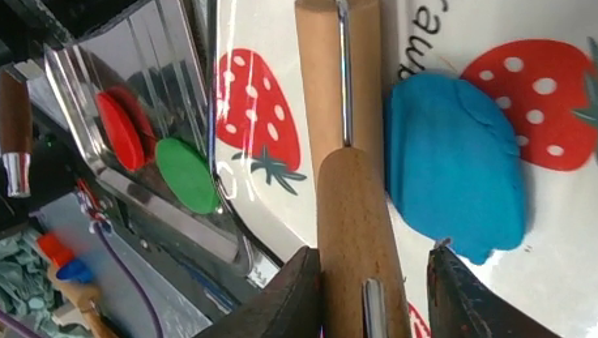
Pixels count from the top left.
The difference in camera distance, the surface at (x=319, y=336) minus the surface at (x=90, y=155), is -44.0 cm.
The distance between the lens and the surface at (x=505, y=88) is 18.4 cm.
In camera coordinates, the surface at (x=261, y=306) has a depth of 10.1 cm.
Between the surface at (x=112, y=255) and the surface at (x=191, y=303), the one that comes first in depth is the surface at (x=191, y=303).
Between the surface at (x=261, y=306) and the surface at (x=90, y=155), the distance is 50.6 cm.
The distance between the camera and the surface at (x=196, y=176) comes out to 41.2 cm.
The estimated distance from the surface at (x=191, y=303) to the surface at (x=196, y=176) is 21.7 cm.
